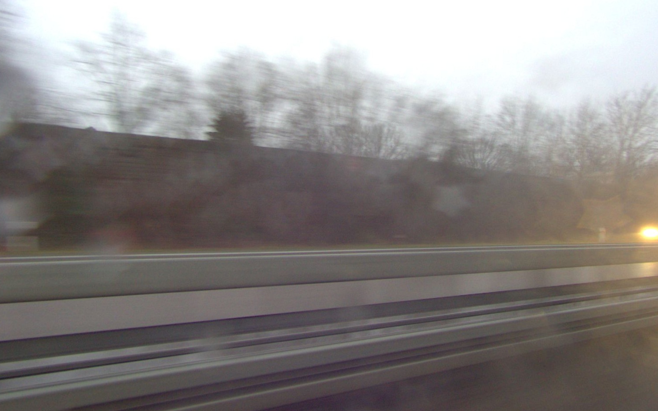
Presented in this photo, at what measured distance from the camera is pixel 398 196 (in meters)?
27.1

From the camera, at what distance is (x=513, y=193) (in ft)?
121

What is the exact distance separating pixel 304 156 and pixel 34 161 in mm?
12001

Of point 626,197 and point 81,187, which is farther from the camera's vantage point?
point 626,197

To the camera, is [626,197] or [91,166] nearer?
[91,166]

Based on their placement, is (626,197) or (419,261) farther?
(626,197)

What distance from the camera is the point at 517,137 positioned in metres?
33.3

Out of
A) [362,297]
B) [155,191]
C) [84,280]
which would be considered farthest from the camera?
[155,191]

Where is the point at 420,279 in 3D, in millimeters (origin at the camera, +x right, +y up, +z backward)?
(717, -558, -3420)

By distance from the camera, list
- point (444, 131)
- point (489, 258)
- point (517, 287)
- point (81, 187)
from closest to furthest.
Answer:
1. point (489, 258)
2. point (517, 287)
3. point (81, 187)
4. point (444, 131)

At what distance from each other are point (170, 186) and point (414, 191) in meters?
15.6

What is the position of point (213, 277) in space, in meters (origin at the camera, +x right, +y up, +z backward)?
(-0.66, -0.39, -2.45)

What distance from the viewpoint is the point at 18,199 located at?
17.5 meters

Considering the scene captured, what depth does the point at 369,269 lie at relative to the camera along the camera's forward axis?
3.02m

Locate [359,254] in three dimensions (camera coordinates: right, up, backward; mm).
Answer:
(211, -327, -3035)

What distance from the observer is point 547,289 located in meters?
4.57

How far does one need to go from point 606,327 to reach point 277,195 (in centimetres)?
2193

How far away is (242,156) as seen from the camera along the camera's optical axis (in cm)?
2397

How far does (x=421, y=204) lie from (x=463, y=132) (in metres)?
6.05

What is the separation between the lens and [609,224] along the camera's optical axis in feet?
133

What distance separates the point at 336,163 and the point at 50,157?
14.2 metres

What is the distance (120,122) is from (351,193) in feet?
44.5

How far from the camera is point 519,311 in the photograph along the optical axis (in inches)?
159
